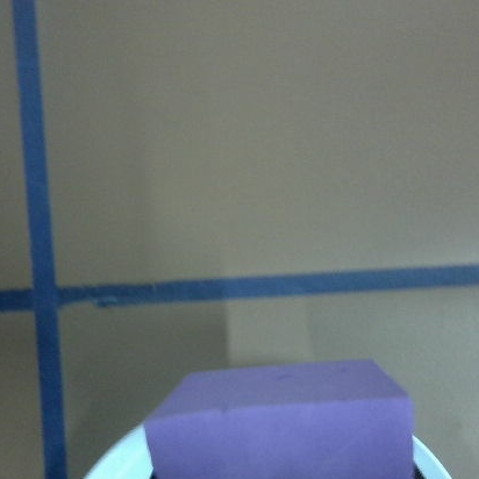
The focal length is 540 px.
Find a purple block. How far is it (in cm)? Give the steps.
Pixel: (280, 462)
Endpoints: (152, 459), (412, 459)
Size in pixels = 412 - 152 = 260 px
True size: about 6.1 cm
Depth = focal length * true size / size in pixels = 540 * 6.1 / 260 = 12.7 cm
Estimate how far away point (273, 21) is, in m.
0.241
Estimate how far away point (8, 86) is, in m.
0.235
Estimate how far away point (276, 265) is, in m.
0.244
